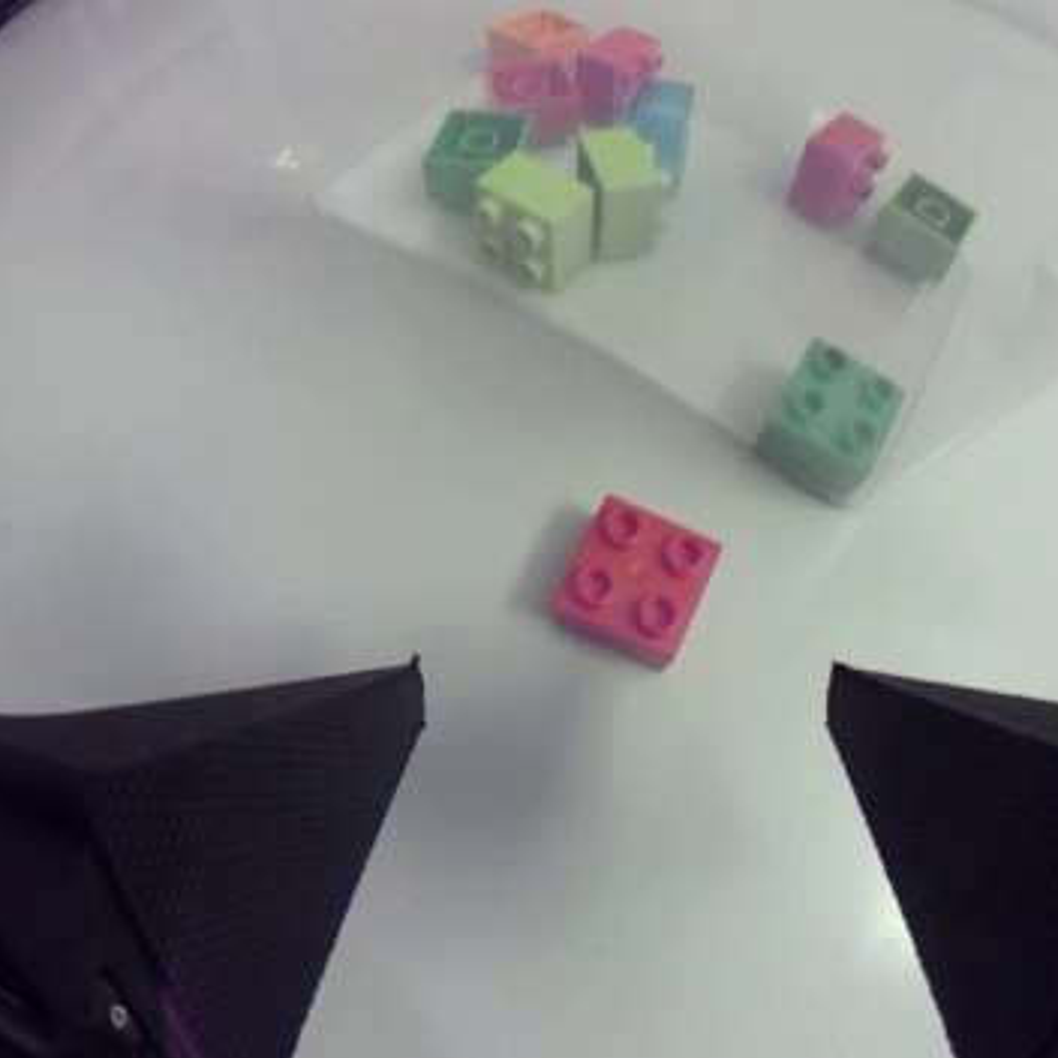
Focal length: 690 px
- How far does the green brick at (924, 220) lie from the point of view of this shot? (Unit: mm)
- About 103 mm
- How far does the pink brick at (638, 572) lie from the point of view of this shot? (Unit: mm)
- About 160 mm
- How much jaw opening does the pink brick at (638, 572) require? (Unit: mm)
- About 31 mm
